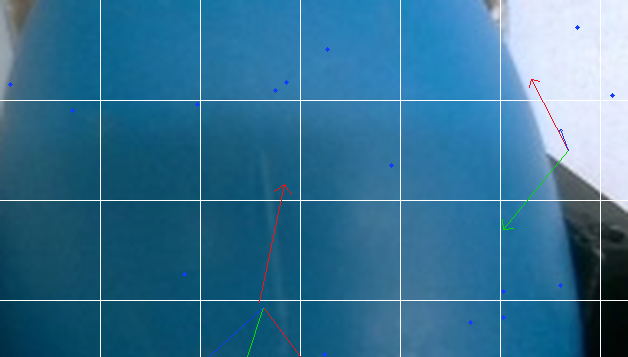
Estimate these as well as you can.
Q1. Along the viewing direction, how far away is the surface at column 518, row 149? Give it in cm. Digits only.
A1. 8.1

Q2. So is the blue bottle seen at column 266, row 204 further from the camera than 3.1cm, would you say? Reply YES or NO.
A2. YES

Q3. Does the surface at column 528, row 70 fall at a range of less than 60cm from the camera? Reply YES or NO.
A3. YES

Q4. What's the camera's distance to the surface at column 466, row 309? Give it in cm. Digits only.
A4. 7.0

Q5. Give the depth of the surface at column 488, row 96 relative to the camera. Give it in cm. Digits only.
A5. 8.1

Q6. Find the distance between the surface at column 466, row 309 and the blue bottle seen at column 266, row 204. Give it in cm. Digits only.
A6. 2.1

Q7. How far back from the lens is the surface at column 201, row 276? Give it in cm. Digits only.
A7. 6.5

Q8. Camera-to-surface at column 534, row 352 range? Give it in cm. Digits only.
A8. 7.3

